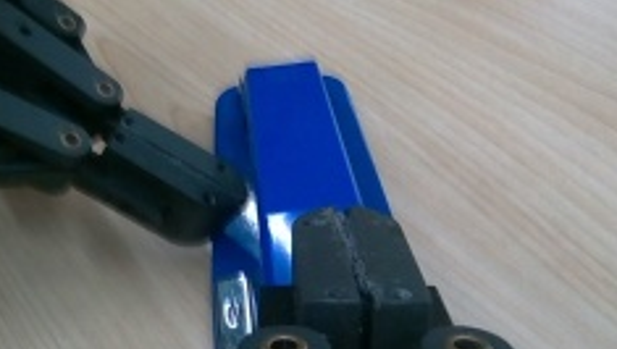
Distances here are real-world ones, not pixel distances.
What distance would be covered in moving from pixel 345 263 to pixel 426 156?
122 mm

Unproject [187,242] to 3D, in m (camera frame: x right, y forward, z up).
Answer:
(-0.034, 0.159, -0.019)

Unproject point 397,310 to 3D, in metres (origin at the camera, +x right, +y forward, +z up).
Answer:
(0.012, 0.075, -0.018)

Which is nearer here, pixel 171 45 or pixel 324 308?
pixel 324 308

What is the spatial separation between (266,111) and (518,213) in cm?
8.7

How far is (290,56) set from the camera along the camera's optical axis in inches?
9.38

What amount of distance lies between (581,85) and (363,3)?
9.7 centimetres

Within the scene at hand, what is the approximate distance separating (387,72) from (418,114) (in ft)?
0.085

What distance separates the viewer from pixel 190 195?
146 millimetres

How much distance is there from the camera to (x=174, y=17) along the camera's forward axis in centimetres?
25.9

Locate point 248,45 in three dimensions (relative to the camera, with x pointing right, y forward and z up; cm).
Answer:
(-2.5, 24.4, 5.3)

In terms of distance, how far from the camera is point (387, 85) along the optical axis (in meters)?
0.225

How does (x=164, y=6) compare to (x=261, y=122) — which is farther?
(x=164, y=6)

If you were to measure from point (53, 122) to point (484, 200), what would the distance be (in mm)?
130

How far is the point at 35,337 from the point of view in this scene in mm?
160

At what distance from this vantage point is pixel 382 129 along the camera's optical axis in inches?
8.25

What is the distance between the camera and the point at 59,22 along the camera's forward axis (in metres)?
0.154

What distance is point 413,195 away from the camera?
0.623 ft

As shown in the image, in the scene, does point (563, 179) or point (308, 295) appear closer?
point (308, 295)

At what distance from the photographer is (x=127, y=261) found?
0.176 m

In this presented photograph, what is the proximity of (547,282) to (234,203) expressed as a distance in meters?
0.094

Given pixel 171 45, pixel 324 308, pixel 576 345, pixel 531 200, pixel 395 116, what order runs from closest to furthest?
pixel 324 308, pixel 576 345, pixel 531 200, pixel 395 116, pixel 171 45

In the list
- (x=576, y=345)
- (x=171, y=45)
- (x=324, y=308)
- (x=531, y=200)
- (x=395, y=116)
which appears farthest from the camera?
(x=171, y=45)
